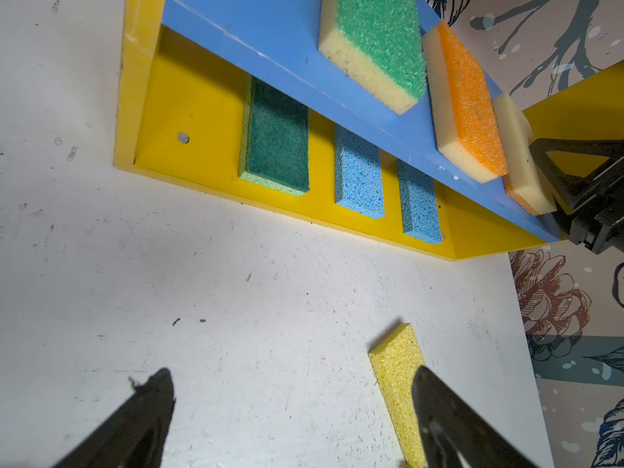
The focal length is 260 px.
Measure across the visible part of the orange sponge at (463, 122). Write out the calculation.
True size ≈ 13.1 cm
Opposite edges: (438, 22), (478, 182)
Size in the image = √((478 - 438)² + (182 - 22)²) = 165 px
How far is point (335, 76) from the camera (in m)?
0.14
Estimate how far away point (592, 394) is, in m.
0.53
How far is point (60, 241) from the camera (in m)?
0.17
